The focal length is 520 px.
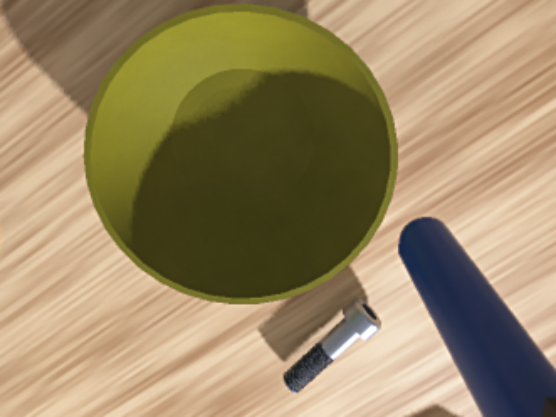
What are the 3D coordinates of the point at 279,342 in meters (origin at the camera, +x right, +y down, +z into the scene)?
(0.000, 0.069, 0.294)

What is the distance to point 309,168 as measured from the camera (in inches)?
9.85

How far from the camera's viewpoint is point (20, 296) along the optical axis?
0.279 meters

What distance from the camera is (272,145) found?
0.246 meters

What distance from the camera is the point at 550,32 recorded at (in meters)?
0.233

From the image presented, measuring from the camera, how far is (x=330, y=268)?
0.232 m

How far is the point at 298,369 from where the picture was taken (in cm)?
28.7

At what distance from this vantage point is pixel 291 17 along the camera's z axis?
0.188 meters

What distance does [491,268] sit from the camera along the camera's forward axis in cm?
28.0

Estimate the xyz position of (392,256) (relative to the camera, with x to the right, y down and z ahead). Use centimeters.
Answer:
(5.7, 2.3, 27.6)
